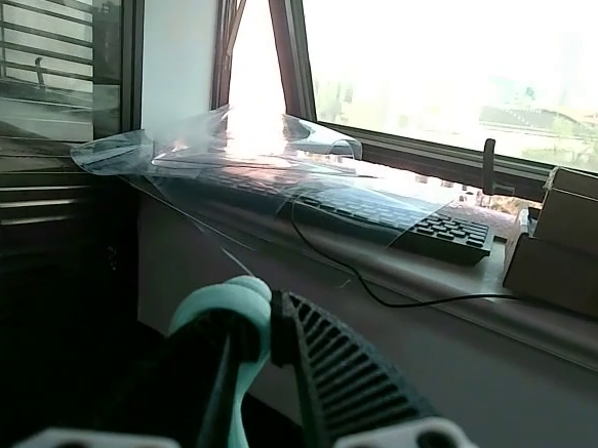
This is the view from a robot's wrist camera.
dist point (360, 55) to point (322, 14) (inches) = 4.2
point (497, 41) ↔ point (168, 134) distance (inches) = 20.8
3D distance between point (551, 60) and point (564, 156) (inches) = 5.8
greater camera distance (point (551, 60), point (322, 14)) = point (322, 14)
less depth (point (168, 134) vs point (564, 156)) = point (168, 134)
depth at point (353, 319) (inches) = 19.2
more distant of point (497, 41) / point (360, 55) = point (360, 55)
